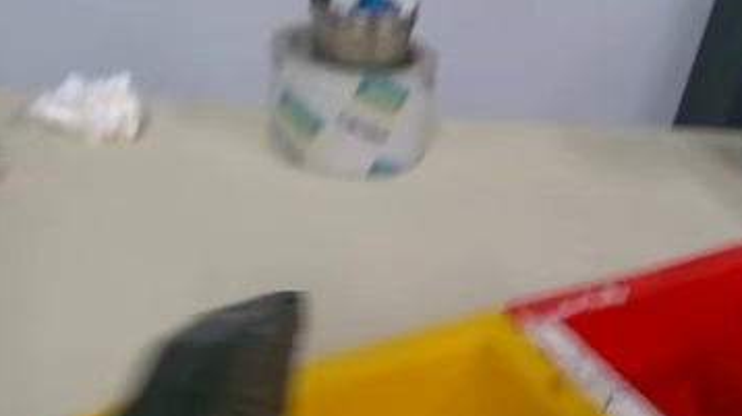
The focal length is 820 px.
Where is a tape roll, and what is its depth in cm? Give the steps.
Location: (345, 123)
Endpoints: (272, 93), (435, 117)
Size in the image = √((435 − 272)² + (117 − 93)²) = 165 px
Actual size ≈ 9.1 cm
Depth = focal length × actual size ÷ size in the image = 820 × 9.1 ÷ 165 = 45.2 cm
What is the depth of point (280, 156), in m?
0.462
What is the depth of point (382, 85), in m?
0.436
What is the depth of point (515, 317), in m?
0.240
